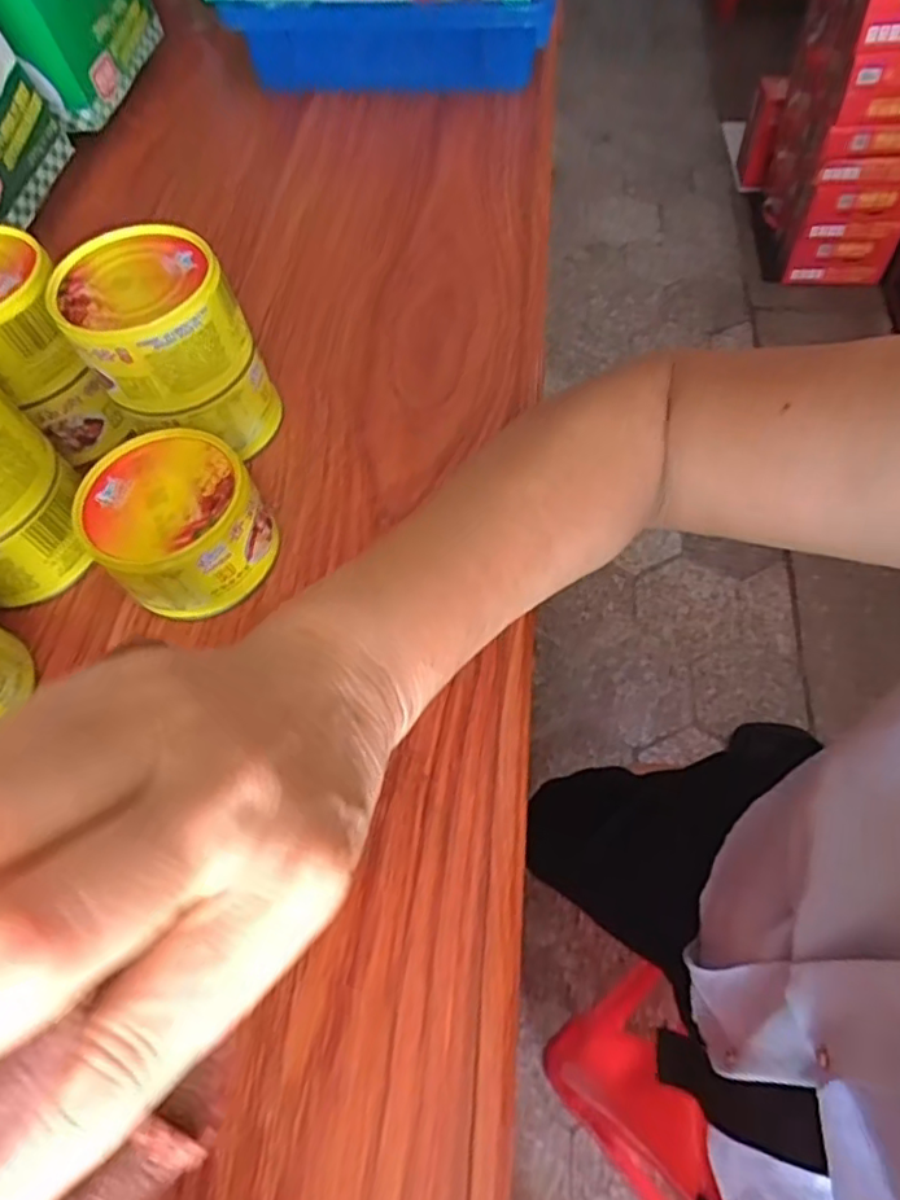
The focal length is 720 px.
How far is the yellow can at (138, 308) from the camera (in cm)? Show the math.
Endpoints: (108, 231), (195, 406)
True span ≈ 9.1 cm
Span in the image = √((195 - 108)² + (406 - 231)²) = 195 px
Depth = focal length × true span / span in the image = 720 × 9.1 / 195 = 33.6 cm
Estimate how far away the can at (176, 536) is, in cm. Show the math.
Endpoints: (126, 441), (226, 612)
True span ≈ 8.9 cm
Span in the image = √((226 - 126)² + (612 - 441)²) = 198 px
Depth = focal length × true span / span in the image = 720 × 8.9 / 198 = 32.4 cm
